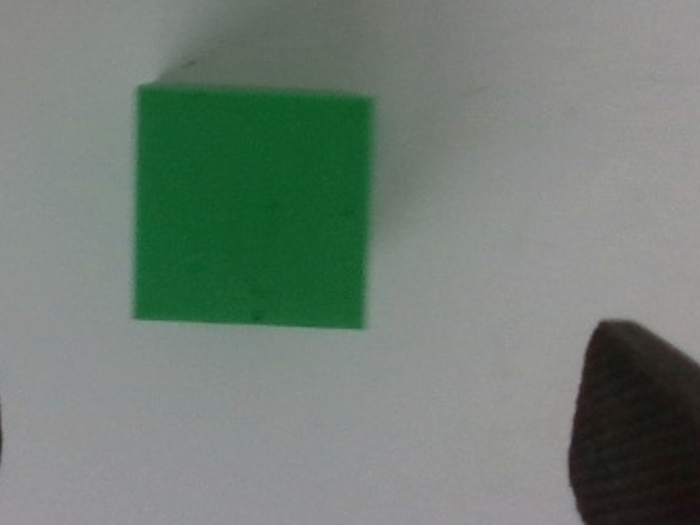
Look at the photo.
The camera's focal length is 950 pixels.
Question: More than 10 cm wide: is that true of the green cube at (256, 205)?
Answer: no

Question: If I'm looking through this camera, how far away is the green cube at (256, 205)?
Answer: 19.1 cm

